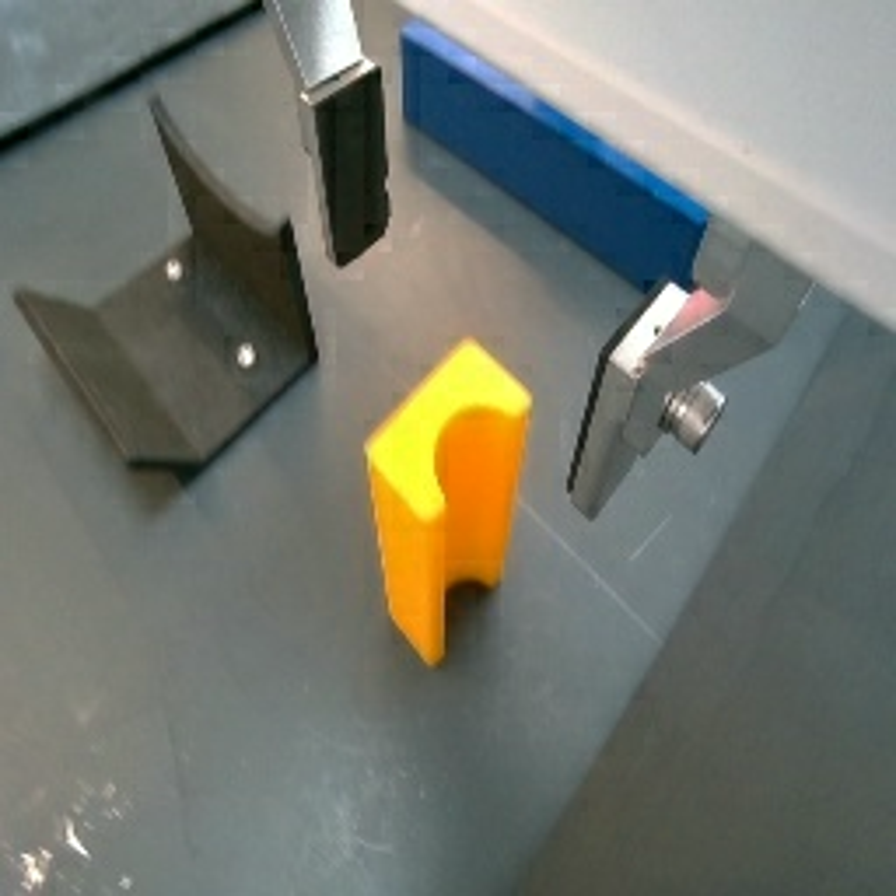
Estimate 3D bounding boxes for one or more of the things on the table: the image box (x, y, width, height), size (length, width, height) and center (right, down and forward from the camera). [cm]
yellow plastic block: [364, 340, 168, 325]; [4.9, 3.0, 10.0]; [0.0, 2.4, 20.9] cm
black metal bracket: [18, 98, 300, 371]; [11.7, 10.3, 6.0]; [-15.0, -5.4, 28.5] cm

